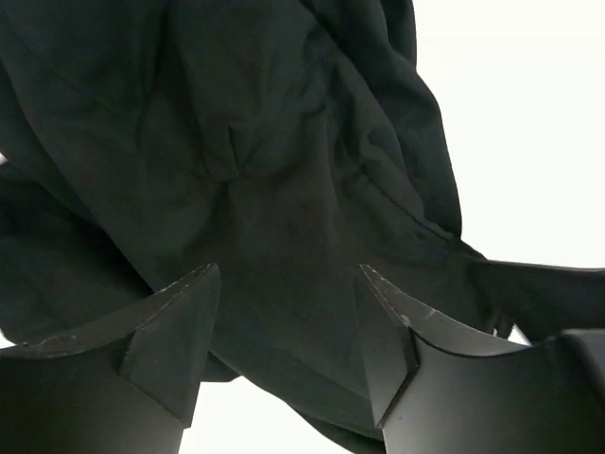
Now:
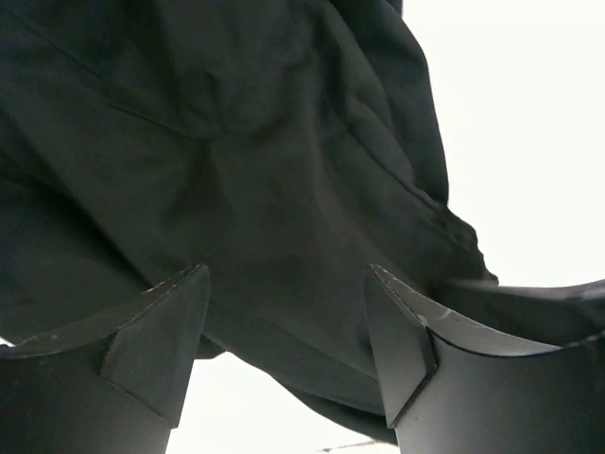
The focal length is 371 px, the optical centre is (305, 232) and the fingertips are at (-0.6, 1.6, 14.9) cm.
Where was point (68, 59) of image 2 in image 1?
[106, 111]
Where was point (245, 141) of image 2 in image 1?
[262, 183]
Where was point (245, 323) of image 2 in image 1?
[258, 351]
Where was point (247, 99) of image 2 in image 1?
[265, 144]
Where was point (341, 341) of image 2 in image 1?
[349, 369]
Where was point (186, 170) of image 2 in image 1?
[207, 211]
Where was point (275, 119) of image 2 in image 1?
[292, 162]
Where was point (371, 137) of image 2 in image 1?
[383, 176]
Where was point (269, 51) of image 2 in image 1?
[286, 99]
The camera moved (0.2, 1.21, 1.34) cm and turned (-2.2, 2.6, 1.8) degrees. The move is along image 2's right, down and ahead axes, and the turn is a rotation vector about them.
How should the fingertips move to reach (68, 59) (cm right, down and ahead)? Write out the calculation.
In image 1: (106, 111)
Lens distortion: small
Corrected for the turn = (106, 111) rotated by (2.2, -2.6, -1.8) degrees = (77, 98)
Shift in y = 98 - 59 = 39 px
Pixels from centre = 98 - 232 = -134 px
Depth = (focal length * move down - pixels from centre * move ahead) / shift = (371 * 1.21 - (-134) * 1.34) / 39 = (448.91 - (-179.56)) / 39 = 628.47 / 39 = 16.1 cm
Right of the camera = (x - centre x) * depth / focal length = (68 - 305) * 16.1 / 371 = -10.3 cm
Down from the camera = (y - centre y) * depth / focal length = (59 - 232) * 16.1 / 371 = -7.5 cm
Offset = (right, down, depth) - fingertips = (-10.3, -7.5, 16.1) - (-0.6, 1.6, 14.9) = (-9.7, -9.1, 1.2) cm
Between the fingers? no
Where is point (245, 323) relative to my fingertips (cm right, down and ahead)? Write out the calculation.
In image 1: (258, 351)
Lens distortion: small
Corrected for the turn = (258, 351) rotated by (2.2, -2.6, -1.8) degrees = (245, 338)
Shift in y = 338 - 323 = 15 px
Pixels from centre = 338 - 232 = 106 px
Depth = (focal length * move down - pixels from centre * move ahead) / shift = (371 * 1.21 - 106 * 1.34) / 15 = (448.91 - 142.04) / 15 = 306.87 / 15 = 20.5 cm
Right of the camera = (x - centre x) * depth / focal length = (245 - 305) * 20.5 / 371 = -3.3 cm
Down from the camera = (y - centre y) * depth / focal length = (323 - 232) * 20.5 / 371 = 5.0 cm
Offset = (right, down, depth) - fingertips = (-3.3, 5.0, 20.5) - (-0.6, 1.6, 14.9) = (-2.7, 3.4, 5.6) cm
Between the fingers? no
